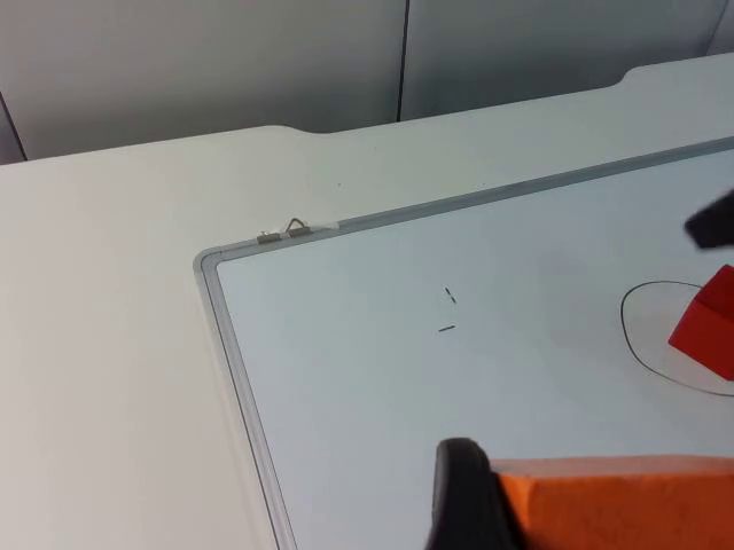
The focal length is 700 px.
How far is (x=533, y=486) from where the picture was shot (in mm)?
101

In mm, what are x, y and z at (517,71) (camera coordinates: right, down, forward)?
(168, -248, 809)

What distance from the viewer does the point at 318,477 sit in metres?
0.443

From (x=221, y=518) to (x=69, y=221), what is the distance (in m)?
0.312

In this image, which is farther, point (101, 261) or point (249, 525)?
point (101, 261)

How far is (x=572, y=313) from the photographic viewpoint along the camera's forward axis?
1.775ft

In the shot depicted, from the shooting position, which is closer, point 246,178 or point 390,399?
point 390,399

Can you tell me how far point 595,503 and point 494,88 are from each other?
77.1 centimetres

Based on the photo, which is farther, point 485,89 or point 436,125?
point 485,89

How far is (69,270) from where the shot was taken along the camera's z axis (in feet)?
1.843

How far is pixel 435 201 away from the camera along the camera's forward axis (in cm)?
63.3

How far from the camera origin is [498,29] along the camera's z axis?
760mm

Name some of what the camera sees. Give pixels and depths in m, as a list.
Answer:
- red cube (709, 325): 0.486 m
- circle (642, 350): 0.518 m
- orange cube (619, 504): 0.100 m

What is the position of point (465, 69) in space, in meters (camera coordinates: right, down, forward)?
(0.105, -0.243, 0.784)

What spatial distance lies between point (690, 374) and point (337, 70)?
1.500 feet

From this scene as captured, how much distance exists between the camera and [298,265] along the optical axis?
570mm

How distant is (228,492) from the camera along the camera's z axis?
437 mm

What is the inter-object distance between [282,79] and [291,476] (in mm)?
445
